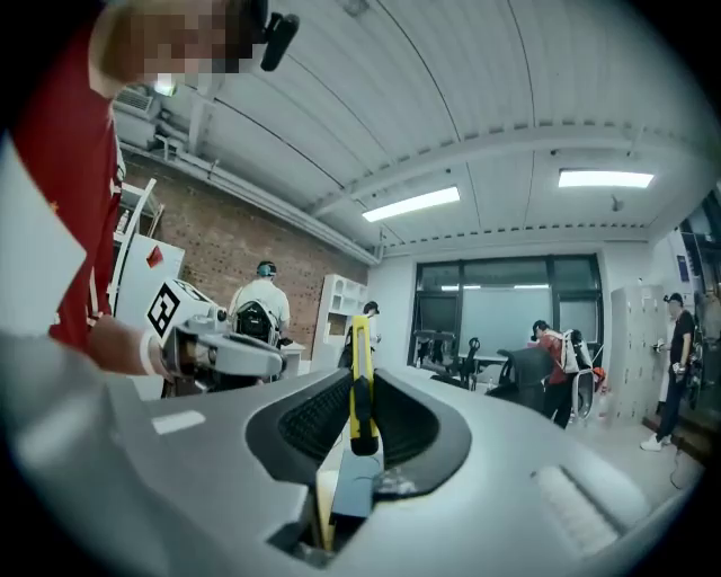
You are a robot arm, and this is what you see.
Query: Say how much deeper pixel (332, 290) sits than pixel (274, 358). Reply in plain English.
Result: Taking pixel (274, 358) as the reference, pixel (332, 290) is farther away by 2.74 m.
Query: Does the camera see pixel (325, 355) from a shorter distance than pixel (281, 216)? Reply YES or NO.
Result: NO.
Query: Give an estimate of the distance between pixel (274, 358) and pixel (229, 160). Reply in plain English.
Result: Measured in 3D, the distance from pixel (274, 358) to pixel (229, 160) is 2.81 m.
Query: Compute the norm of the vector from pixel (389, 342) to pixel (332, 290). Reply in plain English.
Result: Pixel (389, 342) and pixel (332, 290) sit about 1.60 m from each other.
